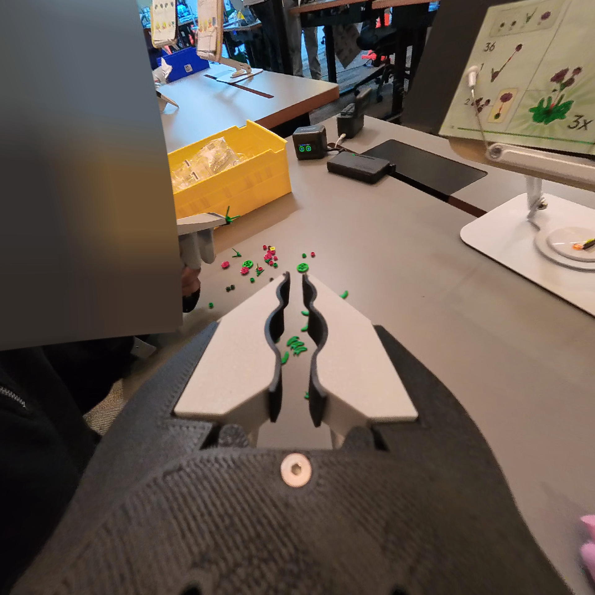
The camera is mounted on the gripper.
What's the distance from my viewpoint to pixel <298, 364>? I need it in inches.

It's 12.1 inches away.

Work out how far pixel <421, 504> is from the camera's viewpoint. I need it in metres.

That's 0.045 metres.

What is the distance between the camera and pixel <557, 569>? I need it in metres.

0.175 metres or so.

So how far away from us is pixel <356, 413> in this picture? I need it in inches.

Looks like 2.5 inches.

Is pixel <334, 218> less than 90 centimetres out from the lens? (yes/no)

Yes.

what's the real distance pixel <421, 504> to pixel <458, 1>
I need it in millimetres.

I'd say 426 millimetres.

